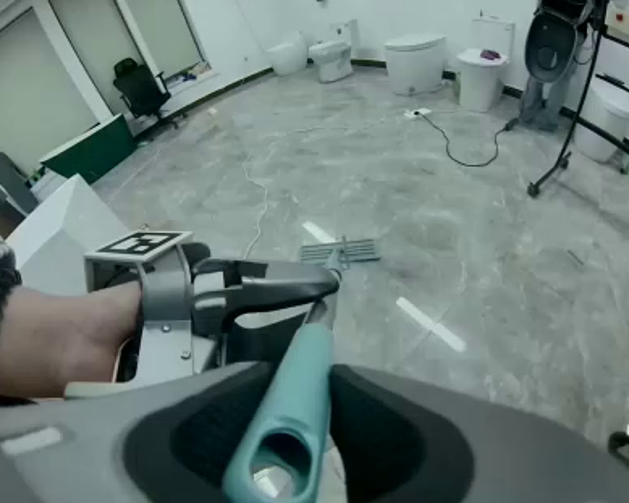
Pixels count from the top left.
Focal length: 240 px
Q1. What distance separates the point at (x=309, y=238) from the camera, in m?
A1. 1.138 meters

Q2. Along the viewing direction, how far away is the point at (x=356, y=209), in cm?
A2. 119.8 centimeters

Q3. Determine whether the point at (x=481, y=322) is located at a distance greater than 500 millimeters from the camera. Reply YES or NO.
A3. YES

